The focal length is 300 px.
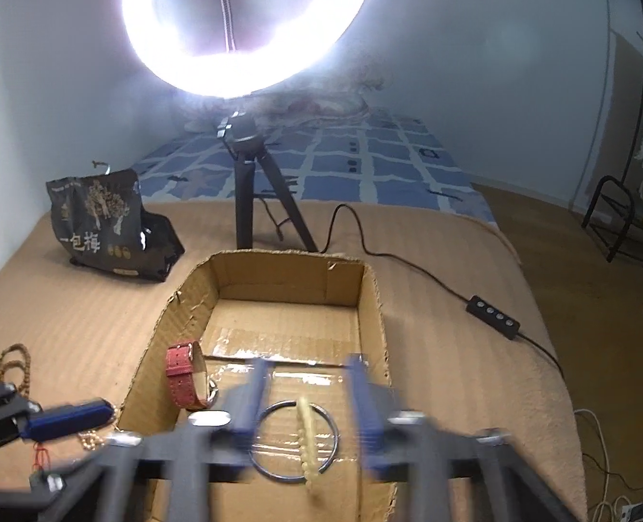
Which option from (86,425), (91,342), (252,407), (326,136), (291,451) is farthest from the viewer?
(326,136)

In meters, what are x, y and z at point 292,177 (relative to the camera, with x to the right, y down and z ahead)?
(-0.061, -0.180, 0.618)

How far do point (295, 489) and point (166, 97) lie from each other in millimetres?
1213

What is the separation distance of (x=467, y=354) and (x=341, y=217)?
279 mm

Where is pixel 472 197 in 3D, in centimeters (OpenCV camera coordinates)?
(32.8, -14.3, 57.7)

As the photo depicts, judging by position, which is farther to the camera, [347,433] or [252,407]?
[347,433]

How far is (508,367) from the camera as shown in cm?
24.8

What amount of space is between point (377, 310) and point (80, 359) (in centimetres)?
32.1

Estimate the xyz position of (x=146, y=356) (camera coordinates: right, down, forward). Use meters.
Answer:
(-0.131, 0.069, 0.185)

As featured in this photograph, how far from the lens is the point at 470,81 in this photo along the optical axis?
3.764 feet

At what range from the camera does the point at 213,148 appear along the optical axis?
79.4cm

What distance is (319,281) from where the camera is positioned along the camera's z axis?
29.6 centimetres

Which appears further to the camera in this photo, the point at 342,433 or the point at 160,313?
the point at 160,313

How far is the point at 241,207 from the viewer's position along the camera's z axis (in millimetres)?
289

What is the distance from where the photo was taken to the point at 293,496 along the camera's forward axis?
15.8 centimetres

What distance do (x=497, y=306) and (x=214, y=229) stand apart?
0.409 meters

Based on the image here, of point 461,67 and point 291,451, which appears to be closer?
point 291,451

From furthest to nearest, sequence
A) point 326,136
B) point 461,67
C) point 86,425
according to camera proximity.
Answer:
point 461,67 → point 326,136 → point 86,425

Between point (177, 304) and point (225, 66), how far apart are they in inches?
8.72

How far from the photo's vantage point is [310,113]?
94.3cm

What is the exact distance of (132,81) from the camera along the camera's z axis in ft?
2.248

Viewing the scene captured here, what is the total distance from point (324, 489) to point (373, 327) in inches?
5.25

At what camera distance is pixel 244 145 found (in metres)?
0.269
